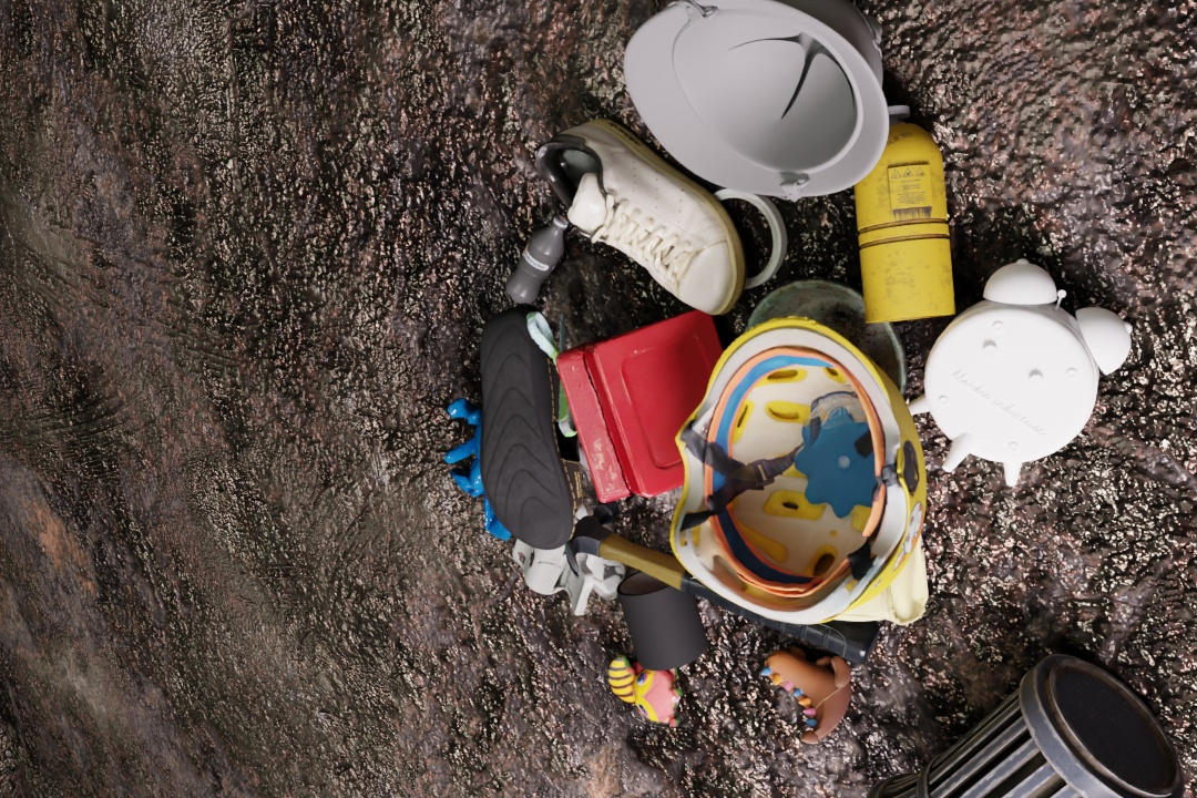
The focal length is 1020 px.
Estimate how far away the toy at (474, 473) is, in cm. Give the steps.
Opposite edges: (462, 397), (495, 537)
Physical span parallel to the image plane ~ 16.7 cm
Span in pixels = sqrt((495 - 462)**2 + (537 - 397)**2) = 144 px
Depth = focal length * physical span / span in pixels = 1020 * 16.7 / 144 = 118.3 cm
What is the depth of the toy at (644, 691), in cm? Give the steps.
Opposite edges: (608, 680), (679, 701)
Physical span parallel to the image plane ~ 8.4 cm
Span in pixels = sqrt((679 - 608)**2 + (701 - 680)**2) = 74 px
Depth = focal length * physical span / span in pixels = 1020 * 8.4 / 74 = 115.8 cm
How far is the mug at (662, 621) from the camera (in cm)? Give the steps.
Opposite edges: (639, 572), (671, 669)
Physical span parallel to the image plane ~ 11.0 cm
Span in pixels = sqrt((671 - 639)**2 + (669 - 572)**2) = 102 px
Depth = focal length * physical span / span in pixels = 1020 * 11.0 / 102 = 110.0 cm
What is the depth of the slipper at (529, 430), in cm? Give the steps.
Opposite edges: (499, 313), (540, 549)
Physical span parallel to the image plane ~ 25.7 cm
Span in pixels = sqrt((540 - 499)**2 + (549 - 313)**2) = 240 px
Depth = focal length * physical span / span in pixels = 1020 * 25.7 / 240 = 109.2 cm
